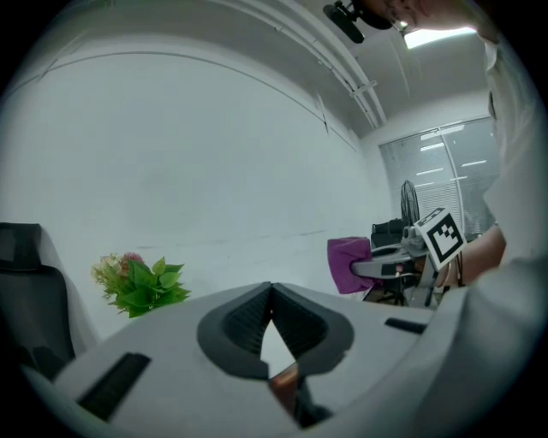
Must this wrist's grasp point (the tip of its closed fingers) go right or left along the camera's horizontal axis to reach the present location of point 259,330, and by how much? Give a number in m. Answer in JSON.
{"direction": "left", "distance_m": 0.019}

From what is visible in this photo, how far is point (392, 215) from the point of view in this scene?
1.558 metres

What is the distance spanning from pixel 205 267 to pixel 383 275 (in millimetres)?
499

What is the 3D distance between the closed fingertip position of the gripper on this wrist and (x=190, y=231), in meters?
0.417

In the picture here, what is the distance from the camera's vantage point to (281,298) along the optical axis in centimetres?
9.0

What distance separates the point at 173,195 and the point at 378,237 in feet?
6.722

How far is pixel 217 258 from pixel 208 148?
1.438 ft

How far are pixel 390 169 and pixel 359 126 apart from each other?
974mm

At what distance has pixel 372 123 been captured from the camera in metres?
1.481

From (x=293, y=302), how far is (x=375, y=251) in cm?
24.4

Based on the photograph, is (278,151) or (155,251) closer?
(155,251)

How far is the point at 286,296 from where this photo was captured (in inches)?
3.31

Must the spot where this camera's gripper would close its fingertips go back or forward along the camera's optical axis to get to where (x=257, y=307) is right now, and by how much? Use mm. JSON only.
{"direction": "back", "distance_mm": 27}

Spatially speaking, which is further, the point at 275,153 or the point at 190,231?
the point at 275,153

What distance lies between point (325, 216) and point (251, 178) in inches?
22.76

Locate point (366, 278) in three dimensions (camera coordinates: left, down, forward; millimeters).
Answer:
(-153, 98, 176)

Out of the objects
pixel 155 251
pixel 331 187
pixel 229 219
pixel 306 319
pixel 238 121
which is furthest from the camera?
pixel 331 187

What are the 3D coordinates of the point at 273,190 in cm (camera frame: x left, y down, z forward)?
(0.5, -14.3, 62.3)

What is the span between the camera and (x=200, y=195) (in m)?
0.429

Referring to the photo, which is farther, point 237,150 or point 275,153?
point 275,153

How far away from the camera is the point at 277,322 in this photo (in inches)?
3.61

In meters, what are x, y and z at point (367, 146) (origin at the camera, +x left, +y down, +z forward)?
(-1.564, -1.225, 1.721)

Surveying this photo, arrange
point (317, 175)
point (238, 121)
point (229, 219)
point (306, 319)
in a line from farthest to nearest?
point (317, 175)
point (238, 121)
point (229, 219)
point (306, 319)

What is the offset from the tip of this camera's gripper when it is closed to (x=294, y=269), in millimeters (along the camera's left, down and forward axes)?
(-96, 215, 544)

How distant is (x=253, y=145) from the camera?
0.579 meters

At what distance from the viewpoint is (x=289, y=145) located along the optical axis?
727 mm

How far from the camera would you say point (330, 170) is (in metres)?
0.972
